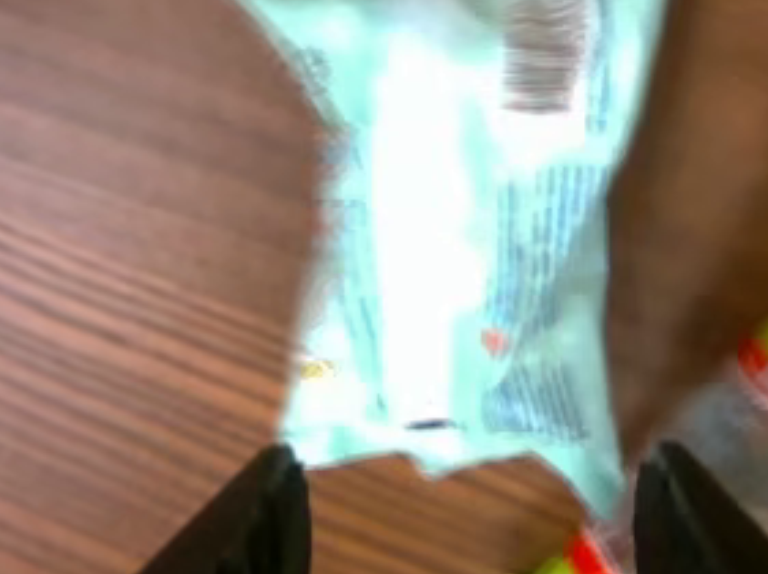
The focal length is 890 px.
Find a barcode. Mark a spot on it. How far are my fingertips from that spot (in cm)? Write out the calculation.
Where the fingertips would meet: at (467, 491), depth ≈ 9.5 cm
Barcode: at (545, 20), depth ≈ 15.6 cm
Ahead = object depth - fingertip depth = 15.6 - 9.5 = 6.1 cm
Right of the fingertips ≈ 1.3 cm
Down from the fingertips ≈ -6.1 cm
Total distance = √(ahead² + right² + down²) = √(6.1² + 1.3² + (-6.1)²) = 8.7 cm
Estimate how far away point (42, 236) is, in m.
0.21
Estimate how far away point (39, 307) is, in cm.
22.2
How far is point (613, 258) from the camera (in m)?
0.21
